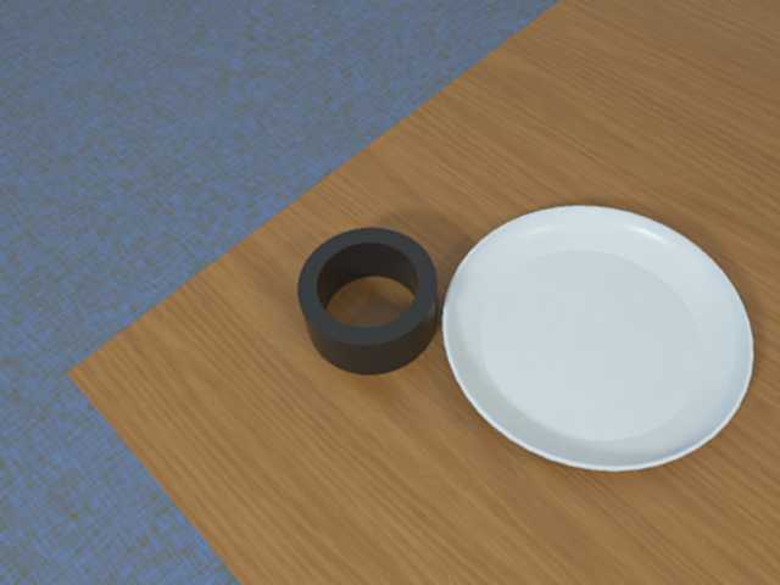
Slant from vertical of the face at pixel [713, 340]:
65°
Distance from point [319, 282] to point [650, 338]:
10 inches
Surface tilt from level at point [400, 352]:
90°
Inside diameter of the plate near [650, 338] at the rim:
9 inches
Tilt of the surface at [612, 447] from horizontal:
25°
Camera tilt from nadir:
33°
